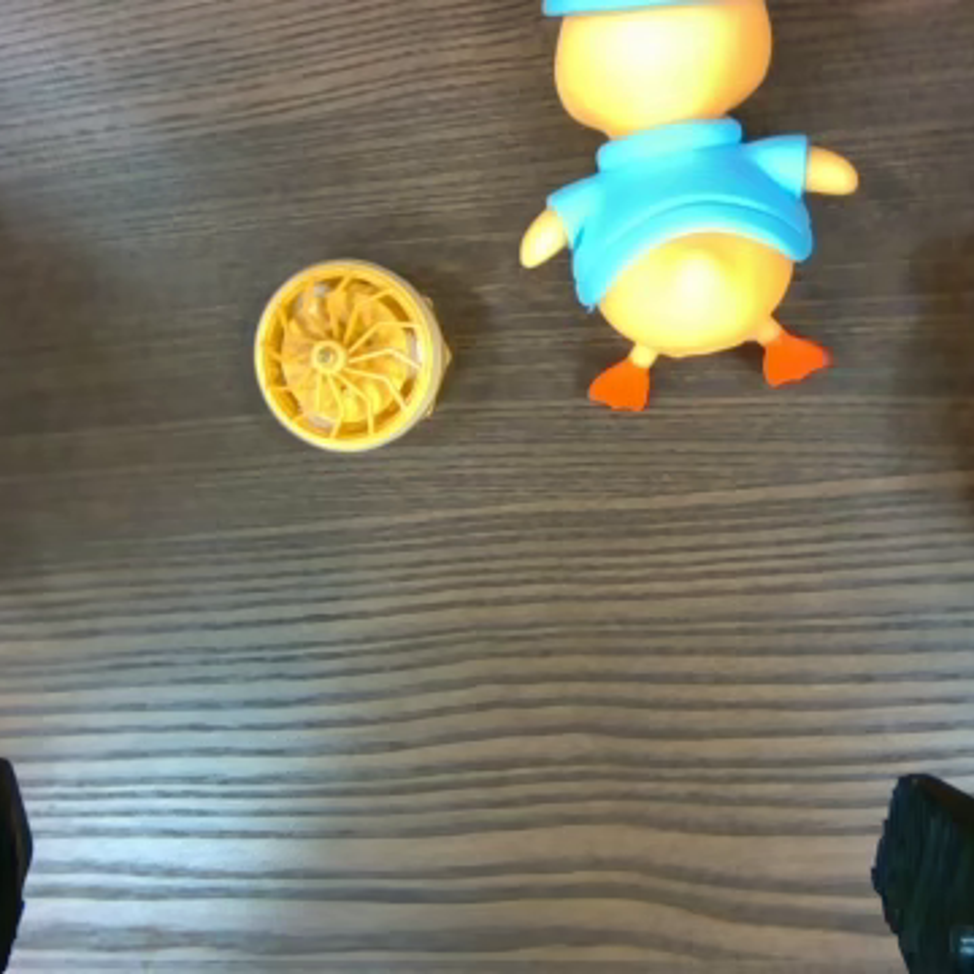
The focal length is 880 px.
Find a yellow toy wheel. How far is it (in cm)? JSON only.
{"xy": [353, 355], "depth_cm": 23.6}
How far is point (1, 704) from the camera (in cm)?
29.9
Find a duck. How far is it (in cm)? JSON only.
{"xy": [683, 228], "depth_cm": 19.3}
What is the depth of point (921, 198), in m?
0.23
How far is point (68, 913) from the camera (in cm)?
30.7
